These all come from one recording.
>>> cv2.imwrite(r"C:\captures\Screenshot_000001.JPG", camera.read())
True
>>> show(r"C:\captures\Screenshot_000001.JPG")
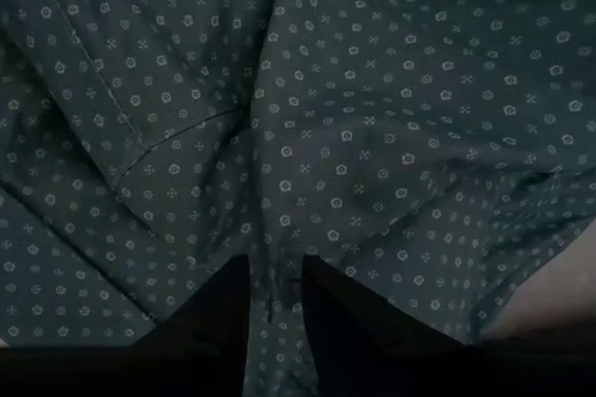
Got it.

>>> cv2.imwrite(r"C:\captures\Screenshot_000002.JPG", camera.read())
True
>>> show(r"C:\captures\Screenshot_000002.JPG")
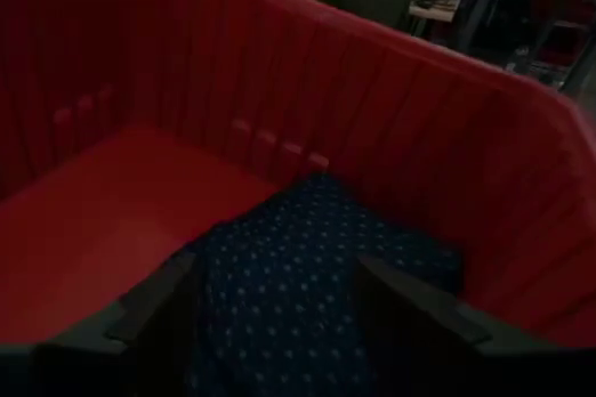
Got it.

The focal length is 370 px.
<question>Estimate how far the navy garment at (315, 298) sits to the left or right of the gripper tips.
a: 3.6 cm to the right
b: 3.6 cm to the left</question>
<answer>a</answer>
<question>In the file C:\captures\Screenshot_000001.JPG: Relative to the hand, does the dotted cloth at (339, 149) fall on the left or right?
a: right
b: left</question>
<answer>a</answer>
